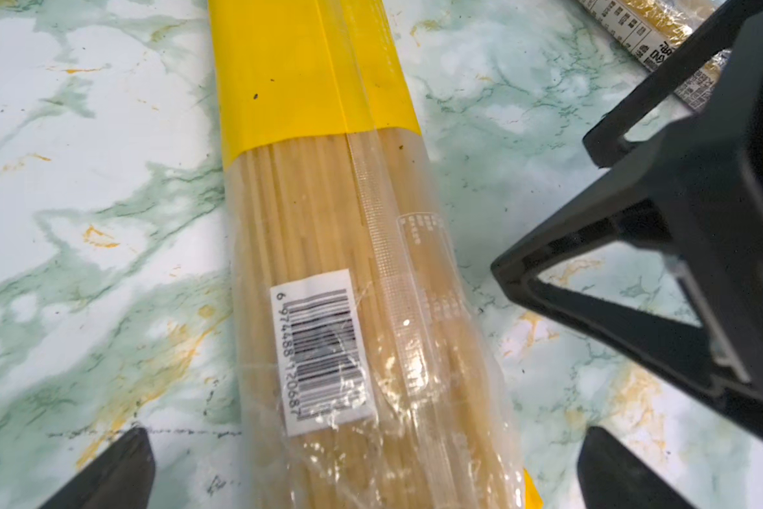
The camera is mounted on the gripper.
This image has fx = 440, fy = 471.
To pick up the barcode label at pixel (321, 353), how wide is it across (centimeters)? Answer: 2.4
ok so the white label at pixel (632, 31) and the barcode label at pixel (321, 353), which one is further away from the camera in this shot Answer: white label
